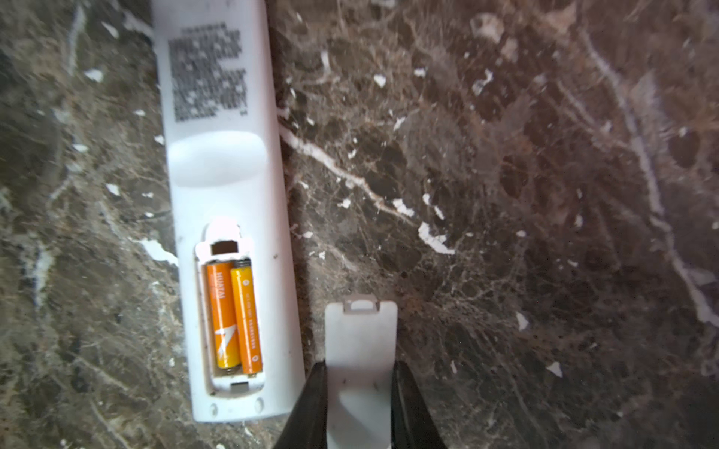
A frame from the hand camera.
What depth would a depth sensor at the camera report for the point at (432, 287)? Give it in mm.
127 mm
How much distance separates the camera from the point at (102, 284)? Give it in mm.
130 mm
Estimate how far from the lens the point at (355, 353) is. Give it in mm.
88 mm
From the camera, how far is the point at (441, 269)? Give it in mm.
126 mm
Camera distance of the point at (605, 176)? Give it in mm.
124 mm
